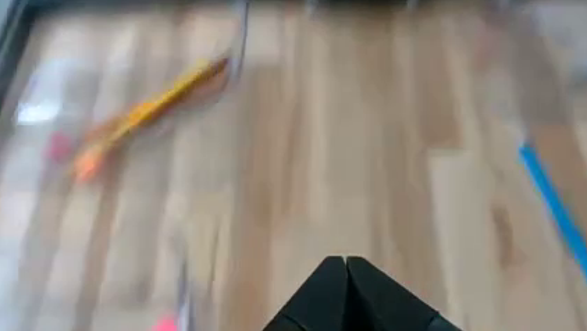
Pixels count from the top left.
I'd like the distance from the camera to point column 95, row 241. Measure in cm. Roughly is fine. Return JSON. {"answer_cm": 38}
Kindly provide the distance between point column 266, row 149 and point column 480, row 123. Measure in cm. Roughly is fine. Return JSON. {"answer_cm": 19}
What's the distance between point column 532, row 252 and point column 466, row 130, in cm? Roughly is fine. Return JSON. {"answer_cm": 12}
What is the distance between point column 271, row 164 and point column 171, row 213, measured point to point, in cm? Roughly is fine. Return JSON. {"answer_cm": 9}
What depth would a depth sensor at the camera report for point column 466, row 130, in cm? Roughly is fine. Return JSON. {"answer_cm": 40}
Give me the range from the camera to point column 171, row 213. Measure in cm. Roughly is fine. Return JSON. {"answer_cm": 38}
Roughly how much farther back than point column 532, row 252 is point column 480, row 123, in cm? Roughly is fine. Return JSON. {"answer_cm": 7}
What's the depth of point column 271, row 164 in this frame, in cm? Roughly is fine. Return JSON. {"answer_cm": 40}
